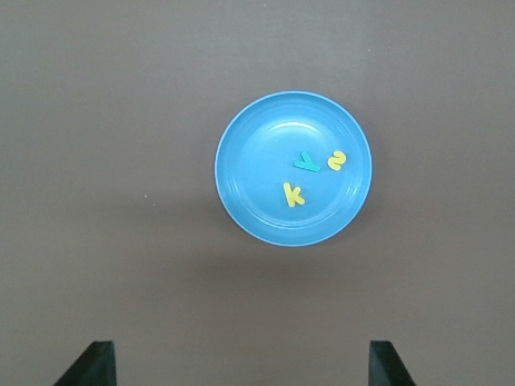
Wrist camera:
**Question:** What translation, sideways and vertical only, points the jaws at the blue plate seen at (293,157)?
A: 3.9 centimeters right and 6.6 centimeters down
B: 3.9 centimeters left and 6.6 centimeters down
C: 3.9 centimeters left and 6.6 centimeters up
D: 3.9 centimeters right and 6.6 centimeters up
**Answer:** D

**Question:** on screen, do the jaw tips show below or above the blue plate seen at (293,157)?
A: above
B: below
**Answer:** B

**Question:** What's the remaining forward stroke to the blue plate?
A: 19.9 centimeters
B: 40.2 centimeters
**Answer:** B

